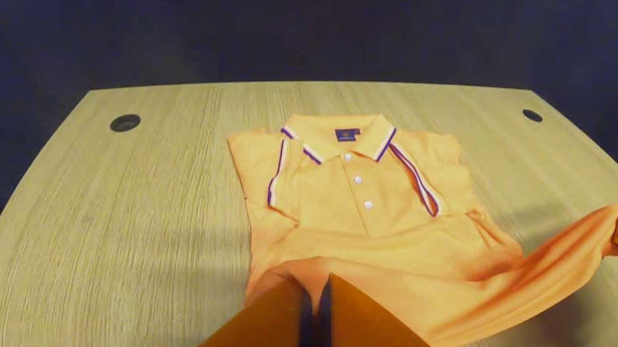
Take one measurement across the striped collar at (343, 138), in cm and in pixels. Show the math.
Real size: about 13.8 cm
Edge pixels: (292, 138), (391, 138)
Size in pixels = 391 - 292 = 99 px
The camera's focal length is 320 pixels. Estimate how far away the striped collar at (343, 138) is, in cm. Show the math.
Distance from the camera = focal length * real size / size in pixels = 320 * 13.8 / 99 = 44.6 cm
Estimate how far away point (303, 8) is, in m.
0.53
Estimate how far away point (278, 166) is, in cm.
38.1
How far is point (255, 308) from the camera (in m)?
0.11
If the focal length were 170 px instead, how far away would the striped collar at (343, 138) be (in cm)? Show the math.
Distance from the camera = focal length * real size / size in pixels = 170 * 13.8 / 99 = 23.7 cm
